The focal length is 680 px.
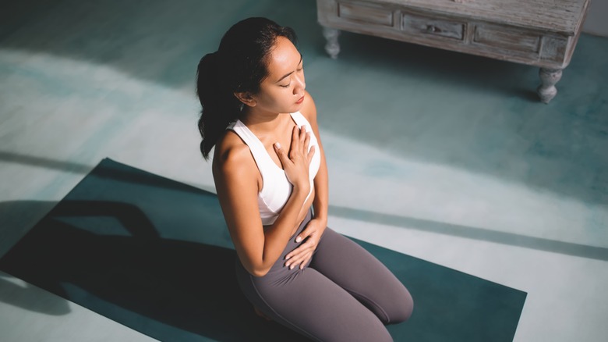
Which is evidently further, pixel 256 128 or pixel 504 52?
pixel 504 52

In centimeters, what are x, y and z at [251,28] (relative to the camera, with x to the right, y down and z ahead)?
(-14, -38, 181)

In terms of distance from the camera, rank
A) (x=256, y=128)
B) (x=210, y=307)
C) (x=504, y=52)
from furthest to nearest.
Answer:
(x=504, y=52) → (x=210, y=307) → (x=256, y=128)

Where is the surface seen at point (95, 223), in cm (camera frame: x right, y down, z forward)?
(-94, 24, 305)

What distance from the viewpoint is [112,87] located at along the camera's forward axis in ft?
12.7

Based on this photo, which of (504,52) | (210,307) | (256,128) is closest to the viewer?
(256,128)

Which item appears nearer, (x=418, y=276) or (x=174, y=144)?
(x=418, y=276)

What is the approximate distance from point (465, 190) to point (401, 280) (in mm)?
609

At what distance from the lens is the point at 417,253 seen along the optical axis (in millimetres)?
2809

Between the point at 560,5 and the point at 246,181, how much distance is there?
1940mm

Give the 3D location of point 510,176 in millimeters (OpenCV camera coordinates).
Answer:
(944, 23, 3086)

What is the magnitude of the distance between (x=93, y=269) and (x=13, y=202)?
68 centimetres

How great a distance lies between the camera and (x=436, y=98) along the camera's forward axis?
11.5 feet

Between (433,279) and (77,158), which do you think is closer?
(433,279)

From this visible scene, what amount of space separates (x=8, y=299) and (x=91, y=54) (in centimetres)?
181

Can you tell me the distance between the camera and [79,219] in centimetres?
308

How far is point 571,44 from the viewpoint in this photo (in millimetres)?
3146

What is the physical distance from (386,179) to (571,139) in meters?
0.91

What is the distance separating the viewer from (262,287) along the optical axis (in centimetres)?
223

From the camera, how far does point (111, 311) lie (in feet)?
8.84

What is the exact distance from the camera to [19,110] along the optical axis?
3.78 m

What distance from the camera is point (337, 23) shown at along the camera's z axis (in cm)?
358

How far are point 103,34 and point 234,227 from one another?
8.78ft
